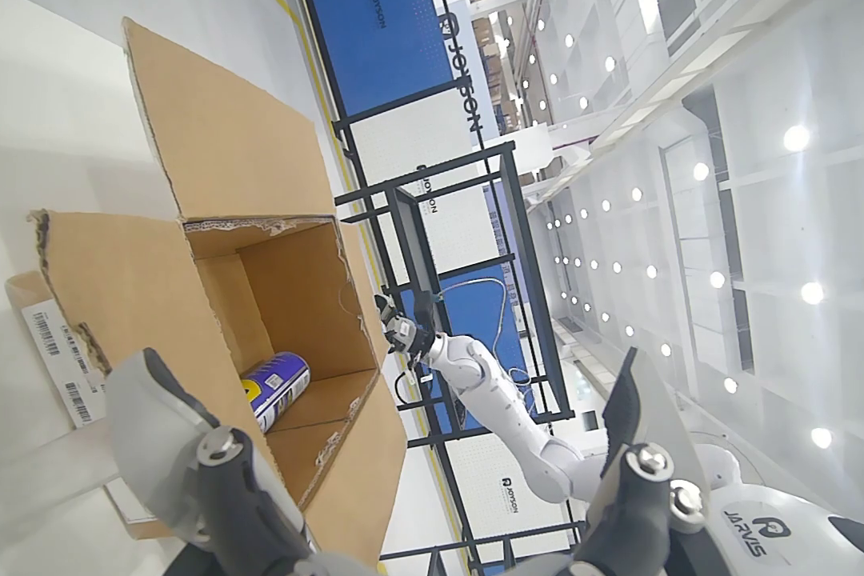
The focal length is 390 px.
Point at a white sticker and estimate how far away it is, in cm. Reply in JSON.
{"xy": [78, 382], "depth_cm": 26.4}
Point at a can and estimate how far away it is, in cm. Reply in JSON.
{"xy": [278, 382], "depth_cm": 46.8}
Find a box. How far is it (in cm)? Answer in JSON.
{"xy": [257, 271], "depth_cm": 54.7}
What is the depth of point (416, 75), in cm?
294.6
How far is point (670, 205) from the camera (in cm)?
486.9
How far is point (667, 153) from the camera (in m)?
4.746
